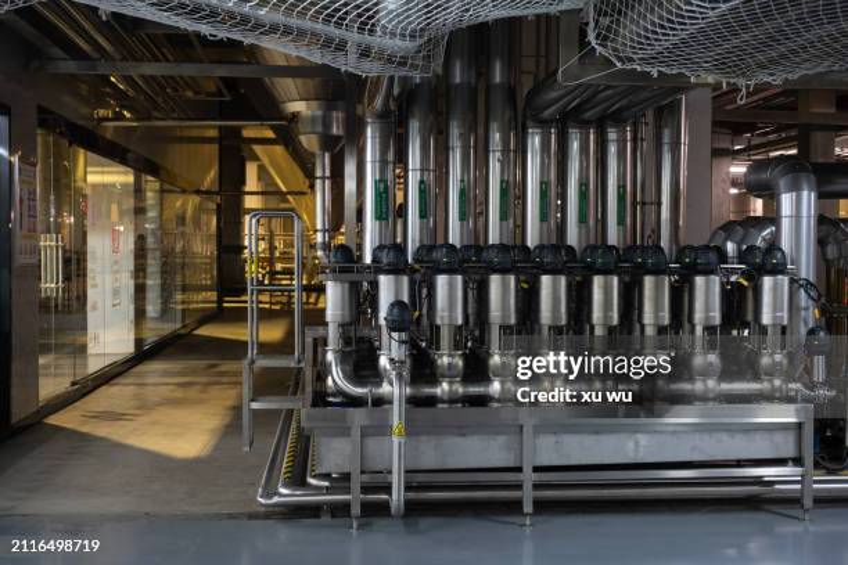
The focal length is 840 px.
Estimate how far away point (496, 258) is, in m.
4.45
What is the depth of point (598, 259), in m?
4.56
